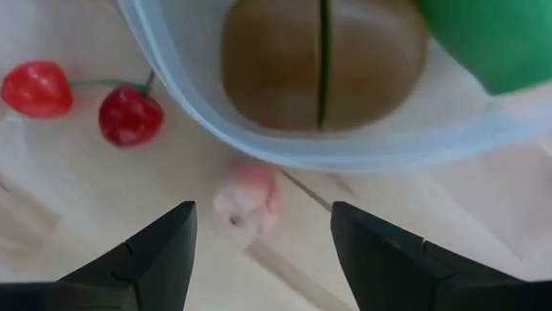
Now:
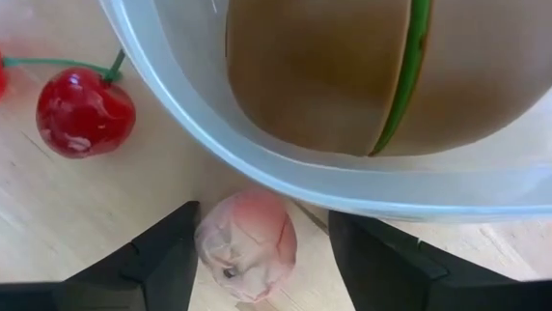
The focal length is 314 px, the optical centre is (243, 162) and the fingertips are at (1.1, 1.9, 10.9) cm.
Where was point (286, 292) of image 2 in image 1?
[275, 231]
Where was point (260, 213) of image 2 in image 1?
[254, 179]
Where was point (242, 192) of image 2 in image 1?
[241, 166]
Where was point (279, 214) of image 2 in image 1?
[267, 180]
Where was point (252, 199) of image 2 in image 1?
[248, 170]
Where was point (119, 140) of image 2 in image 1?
[154, 133]
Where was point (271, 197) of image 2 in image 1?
[262, 168]
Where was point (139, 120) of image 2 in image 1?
[167, 119]
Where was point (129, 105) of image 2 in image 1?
[159, 109]
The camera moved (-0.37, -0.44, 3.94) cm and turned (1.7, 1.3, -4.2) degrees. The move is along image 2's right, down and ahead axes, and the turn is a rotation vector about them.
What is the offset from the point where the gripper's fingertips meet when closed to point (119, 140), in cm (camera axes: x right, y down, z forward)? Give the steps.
Match in image 1: (154, 133)
Lens distortion: small
With the camera's turn undone = (154, 133) rotated by (-1.7, -1.3, 4.2) degrees = (149, 135)
Disparity in x = 149 - 119 = 30 px
Pixels from centre = 149 - 243 = -94 px
Depth = (focal length × move right - pixels from centre × move ahead) / disparity = (314 × (-0.37) - (-94) × 3.94) / 30 = (-116.18 - (-370.36)) / 30 = 254.18 / 30 = 8.5 cm
Right of the camera = (x - centre x) × depth / focal length = (119 - 243) × 8.5 / 314 = -3.4 cm
Down from the camera = (y - centre y) × depth / focal length = (140 - 162) × 8.5 / 314 = -0.6 cm
Offset = (right, down, depth) - fingertips = (-3.4, -0.6, 8.5) - (1.1, 1.9, 10.9) = (-4.5, -2.5, -2.4) cm
Would closing now pinch that exact spot? no
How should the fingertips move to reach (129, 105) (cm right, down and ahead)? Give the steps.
Match in image 1: (159, 109)
Lens distortion: small
With the camera's turn undone = (159, 109) rotated by (-1.7, -1.3, 4.2) degrees = (156, 112)
Disparity in x = 156 - 129 = 27 px
Pixels from centre = 156 - 243 = -87 px
Depth = (focal length × move right - pixels from centre × move ahead) / disparity = (314 × (-0.37) - (-87) × 3.94) / 27 = (-116.18 - (-342.78)) / 27 = 226.6 / 27 = 8.4 cm
Right of the camera = (x - centre x) × depth / focal length = (129 - 243) × 8.4 / 314 = -3.0 cm
Down from the camera = (y - centre y) × depth / focal length = (105 - 162) × 8.4 / 314 = -1.5 cm
Offset = (right, down, depth) - fingertips = (-3.0, -1.5, 8.4) - (1.1, 1.9, 10.9) = (-4.1, -3.4, -2.5) cm
Would closing now pinch that exact spot? no
